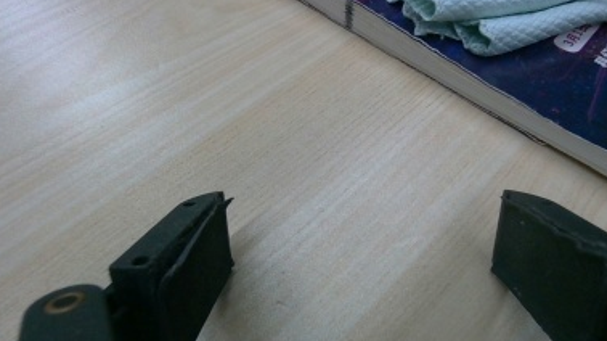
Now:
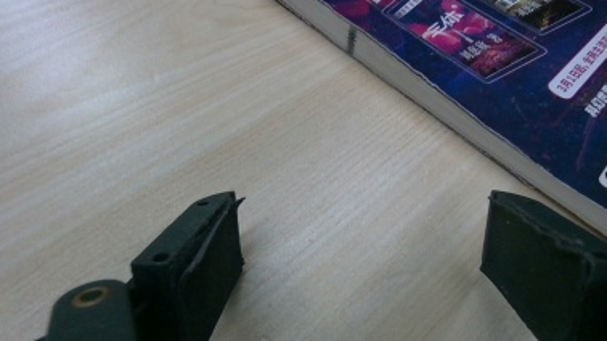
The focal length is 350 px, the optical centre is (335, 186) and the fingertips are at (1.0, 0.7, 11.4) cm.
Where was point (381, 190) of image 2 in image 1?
[387, 156]
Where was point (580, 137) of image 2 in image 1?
[591, 88]
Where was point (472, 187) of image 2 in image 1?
[480, 147]
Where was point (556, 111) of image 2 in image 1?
[564, 65]
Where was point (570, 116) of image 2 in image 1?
[579, 69]
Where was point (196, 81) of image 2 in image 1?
[200, 66]
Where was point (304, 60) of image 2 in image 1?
[303, 38]
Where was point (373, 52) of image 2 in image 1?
[371, 23]
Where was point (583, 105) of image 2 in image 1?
[592, 57]
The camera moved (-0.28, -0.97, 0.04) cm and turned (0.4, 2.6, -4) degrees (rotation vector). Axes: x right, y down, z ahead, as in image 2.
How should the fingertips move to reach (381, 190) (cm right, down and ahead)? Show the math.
Same point in image 1: (387, 156)
Lens distortion: small
With the camera's turn undone = (387, 156) rotated by (-0.4, -2.6, 4) degrees = (373, 162)
Disparity in y = 162 - 190 = -28 px
Pixels from centre = 162 - 186 = -24 px
Depth = (focal length * move down - pixels from centre * move ahead) / disparity = (350 * (-0.97) - (-24) * 0.04) / (-28) = (-339.5 - (-0.96)) / (-28) = -338.54 / (-28) = 12.1 cm
Right of the camera = (x - centre x) * depth / focal length = (381 - 335) * 12.1 / 350 = 1.6 cm
Down from the camera = (y - centre y) * depth / focal length = (190 - 186) * 12.1 / 350 = 0.1 cm
Offset = (right, down, depth) - fingertips = (1.6, 0.1, 12.1) - (1.0, 0.7, 11.4) = (0.6, -0.6, 0.7) cm
Between the fingers? maybe
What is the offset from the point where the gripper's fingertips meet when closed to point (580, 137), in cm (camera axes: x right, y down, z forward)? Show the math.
Same point in image 1: (591, 88)
Lens distortion: small
With the camera's turn undone = (591, 88) rotated by (-0.4, -2.6, 4) degrees = (573, 111)
Disparity in y = 111 - 137 = -26 px
Pixels from centre = 111 - 186 = -75 px
Depth = (focal length * move down - pixels from centre * move ahead) / disparity = (350 * (-0.97) - (-75) * 0.04) / (-26) = (-339.5 - (-3)) / (-26) = -336.5 / (-26) = 12.9 cm
Right of the camera = (x - centre x) * depth / focal length = (580 - 335) * 12.9 / 350 = 9.0 cm
Down from the camera = (y - centre y) * depth / focal length = (137 - 186) * 12.9 / 350 = -1.8 cm
Offset = (right, down, depth) - fingertips = (9.0, -1.8, 12.9) - (1.0, 0.7, 11.4) = (8.0, -2.5, 1.5) cm
Between the fingers? no
